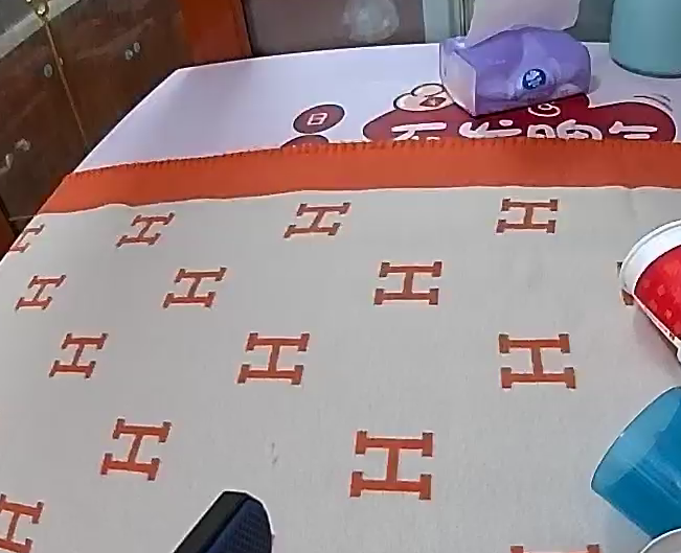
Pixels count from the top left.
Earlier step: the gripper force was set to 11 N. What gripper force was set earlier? 11 N
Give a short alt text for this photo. A table covered by a cloth with orange H shapes, with a tissue pack and cups around its edges.
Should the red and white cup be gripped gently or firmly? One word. Gently
nearer the camera? the teal canister near (657, 12) or point (292, 85)
Answer in JSON. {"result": "teal canister near (657, 12)"}
If I'm looking through this camera, how far away is the purple tissue pack near (516, 63), in inches? Answer in JSON. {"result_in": 23.6}
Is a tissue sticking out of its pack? Yes, it is.
